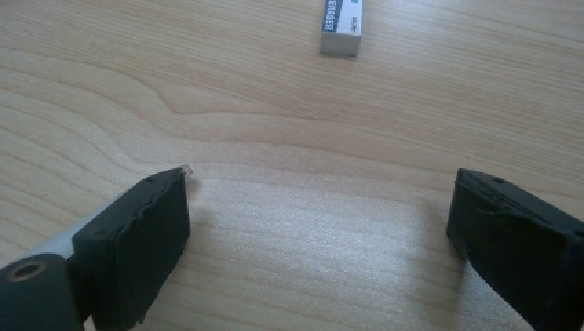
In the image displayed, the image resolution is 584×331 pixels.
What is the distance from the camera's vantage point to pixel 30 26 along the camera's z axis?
0.148 meters

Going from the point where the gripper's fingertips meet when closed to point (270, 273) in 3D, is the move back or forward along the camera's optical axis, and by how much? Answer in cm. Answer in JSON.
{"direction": "back", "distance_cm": 1.9}

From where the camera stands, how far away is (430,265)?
9.5 cm

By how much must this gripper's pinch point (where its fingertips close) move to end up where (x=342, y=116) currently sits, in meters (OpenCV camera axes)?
(0.012, -0.026, 0.009)

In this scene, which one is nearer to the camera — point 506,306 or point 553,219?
point 553,219

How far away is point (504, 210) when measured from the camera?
0.217ft

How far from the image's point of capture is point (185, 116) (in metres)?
0.122

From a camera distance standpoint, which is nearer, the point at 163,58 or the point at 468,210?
the point at 468,210

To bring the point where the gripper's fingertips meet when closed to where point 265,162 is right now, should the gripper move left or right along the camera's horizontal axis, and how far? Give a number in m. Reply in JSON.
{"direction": "left", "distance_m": 0.019}

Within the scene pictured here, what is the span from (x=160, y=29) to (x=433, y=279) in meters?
0.159

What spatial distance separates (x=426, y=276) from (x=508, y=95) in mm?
88

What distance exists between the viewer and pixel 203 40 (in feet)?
0.469

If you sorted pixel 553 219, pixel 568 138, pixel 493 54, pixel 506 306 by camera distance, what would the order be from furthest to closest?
pixel 493 54
pixel 568 138
pixel 506 306
pixel 553 219

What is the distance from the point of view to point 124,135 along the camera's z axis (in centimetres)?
11.8

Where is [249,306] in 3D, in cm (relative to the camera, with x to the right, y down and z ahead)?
(-1.2, 4.2, 8.9)

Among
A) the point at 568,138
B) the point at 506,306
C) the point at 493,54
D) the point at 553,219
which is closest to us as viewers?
the point at 553,219

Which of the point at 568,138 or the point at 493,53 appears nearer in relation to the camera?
the point at 568,138

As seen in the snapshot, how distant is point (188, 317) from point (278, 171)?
0.054 meters

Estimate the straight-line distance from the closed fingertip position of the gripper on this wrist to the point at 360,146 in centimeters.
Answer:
2.2

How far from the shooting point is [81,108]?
0.124m

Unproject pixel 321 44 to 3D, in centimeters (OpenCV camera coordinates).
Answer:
(1.4, -5.4, 13.5)

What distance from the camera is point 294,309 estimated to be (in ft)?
0.290

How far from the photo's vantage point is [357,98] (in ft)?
0.413

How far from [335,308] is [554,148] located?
0.343 ft

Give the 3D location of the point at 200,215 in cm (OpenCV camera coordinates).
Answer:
(-3.1, 1.7, 10.2)

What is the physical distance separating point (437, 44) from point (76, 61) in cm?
16.9

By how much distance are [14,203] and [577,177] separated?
20.3 cm
